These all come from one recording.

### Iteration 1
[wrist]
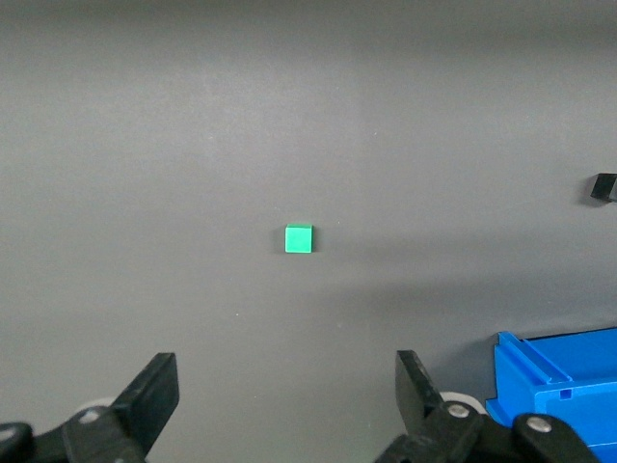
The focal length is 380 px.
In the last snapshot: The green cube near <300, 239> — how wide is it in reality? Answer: roughly 4.2 centimeters

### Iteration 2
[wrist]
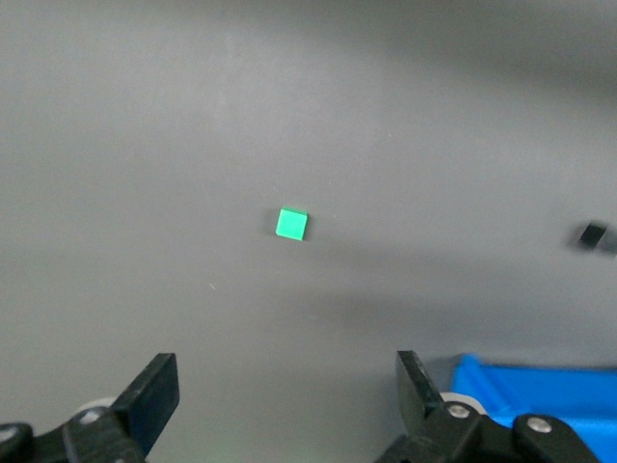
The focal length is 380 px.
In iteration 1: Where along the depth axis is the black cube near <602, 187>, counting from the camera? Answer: roughly 52.8 centimeters
